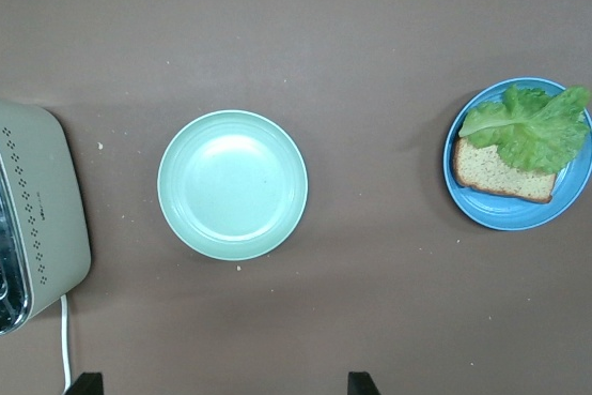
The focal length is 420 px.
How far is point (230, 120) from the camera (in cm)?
53.6
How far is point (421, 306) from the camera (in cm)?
59.8
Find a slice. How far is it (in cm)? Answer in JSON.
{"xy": [481, 170], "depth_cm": 54.5}
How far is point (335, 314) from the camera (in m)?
0.600
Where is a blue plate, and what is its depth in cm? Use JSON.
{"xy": [500, 213], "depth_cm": 56.2}
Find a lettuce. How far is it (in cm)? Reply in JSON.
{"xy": [539, 131], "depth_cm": 51.8}
